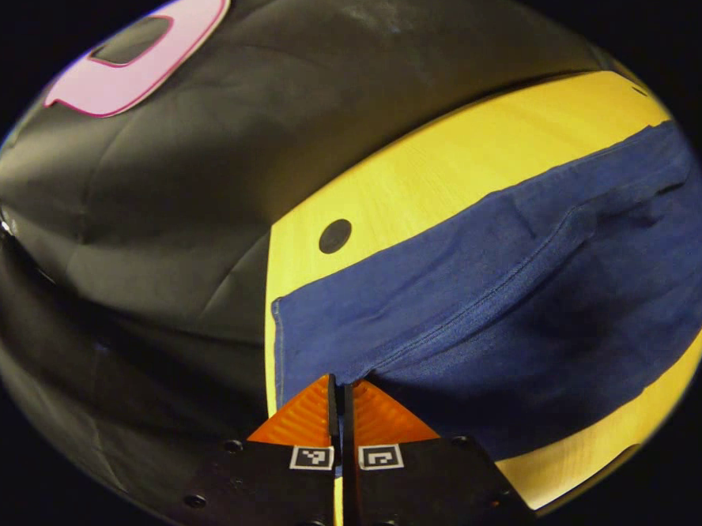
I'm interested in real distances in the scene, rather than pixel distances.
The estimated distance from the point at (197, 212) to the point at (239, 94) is 25.4 centimeters.
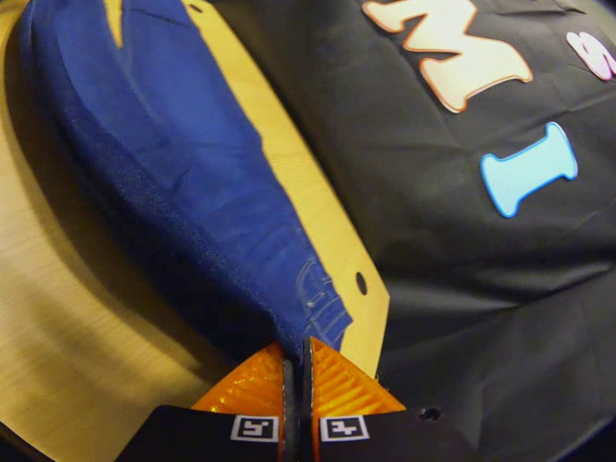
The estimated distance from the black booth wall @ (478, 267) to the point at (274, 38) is 87.7 centimeters.
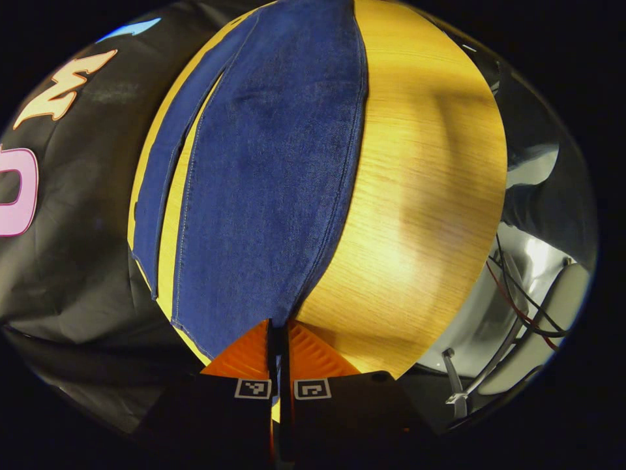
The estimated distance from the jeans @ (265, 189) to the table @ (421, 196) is 9.7 centimeters.
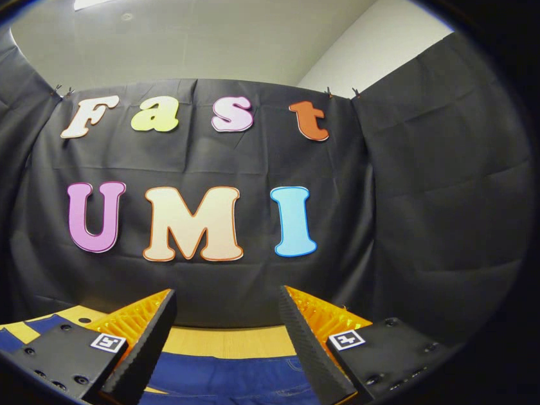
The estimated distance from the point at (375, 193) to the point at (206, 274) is 87.6 centimeters.
